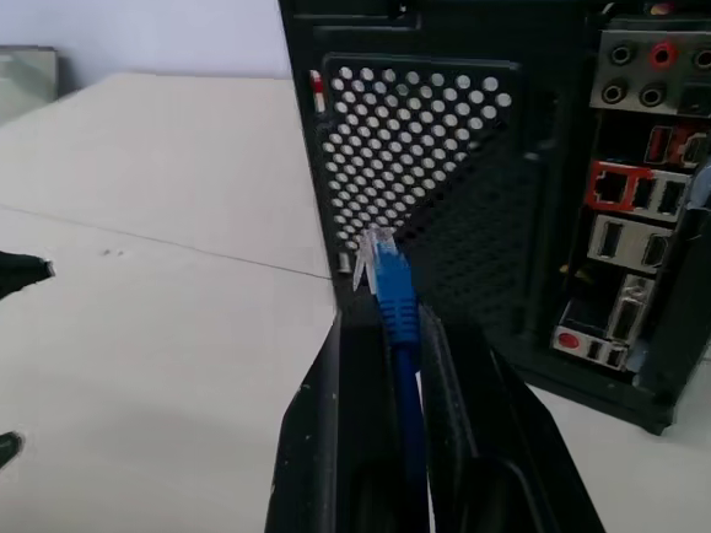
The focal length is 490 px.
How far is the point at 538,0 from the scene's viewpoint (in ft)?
0.511

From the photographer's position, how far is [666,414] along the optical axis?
0.227 metres

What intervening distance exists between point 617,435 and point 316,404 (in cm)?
22.3

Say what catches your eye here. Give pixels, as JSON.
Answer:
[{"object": "blue ethernet cable", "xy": [397, 321]}]

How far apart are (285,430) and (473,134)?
16.0cm

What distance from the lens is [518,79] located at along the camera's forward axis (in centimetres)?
17.3

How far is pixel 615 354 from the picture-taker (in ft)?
0.737

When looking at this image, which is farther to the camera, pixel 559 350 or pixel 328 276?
pixel 328 276

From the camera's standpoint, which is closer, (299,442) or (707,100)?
(299,442)

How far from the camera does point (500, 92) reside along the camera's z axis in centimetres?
17.9

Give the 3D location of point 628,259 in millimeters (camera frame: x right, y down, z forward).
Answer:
(109, -3, 195)

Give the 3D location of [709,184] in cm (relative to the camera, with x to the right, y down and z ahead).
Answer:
(11.9, -2.8, 16.4)

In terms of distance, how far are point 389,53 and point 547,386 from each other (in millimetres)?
184

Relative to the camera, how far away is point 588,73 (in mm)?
162

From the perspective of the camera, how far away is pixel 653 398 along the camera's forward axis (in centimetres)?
22.6

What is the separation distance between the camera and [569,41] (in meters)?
0.159

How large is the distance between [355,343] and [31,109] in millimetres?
975

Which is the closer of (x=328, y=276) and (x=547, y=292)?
(x=547, y=292)
